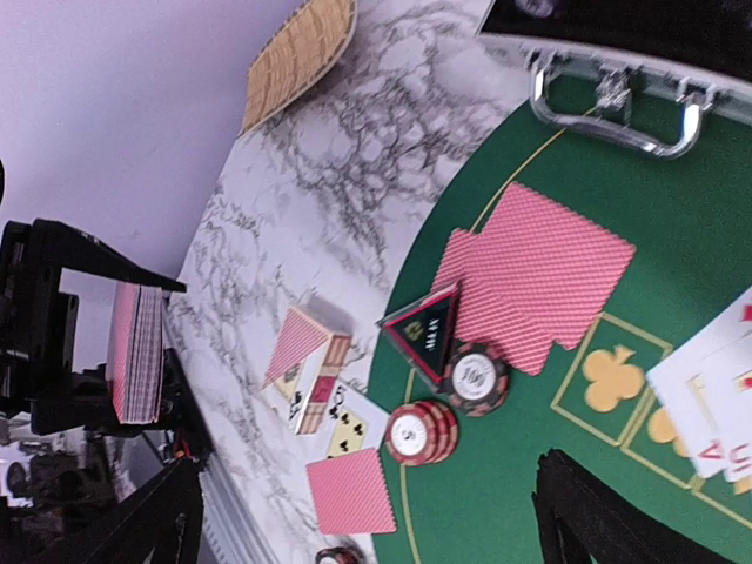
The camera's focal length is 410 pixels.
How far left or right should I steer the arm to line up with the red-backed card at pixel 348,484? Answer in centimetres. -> Left 1.4 centimetres
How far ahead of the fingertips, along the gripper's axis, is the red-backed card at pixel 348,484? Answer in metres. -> 0.120 metres
